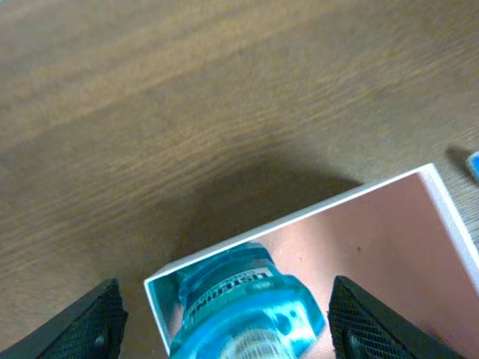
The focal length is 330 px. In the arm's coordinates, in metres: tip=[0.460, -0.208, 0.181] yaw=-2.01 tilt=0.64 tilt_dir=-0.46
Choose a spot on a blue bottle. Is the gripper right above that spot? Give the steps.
Blue bottle: at (253, 318)
Spot straight below the gripper: (225, 268)
Gap right in the image ≈ 0.012 m
Gap up in the image ≈ -0.015 m
Image right, in the arm's axes = (cos(yaw), sin(yaw)) = (cos(-2.01), sin(-2.01)) = (-0.425, -0.905)
Image up, in the arm's axes = (-sin(yaw), cos(yaw)) = (0.905, -0.425)
Move = gap right × image right + gap up × image up = 0.012 × (-0.425, -0.905) + (-0.015) × (0.905, -0.425) = (-0.019, -0.004) m
New position = tip + move = (0.460, -0.208) + (-0.019, -0.004) = (0.441, -0.212) m
Length of the move = √((-0.019)² + (-0.004)²) = 0.019 m
Lined up (within 0.02 m)? 0.019 < 0.02, so yes
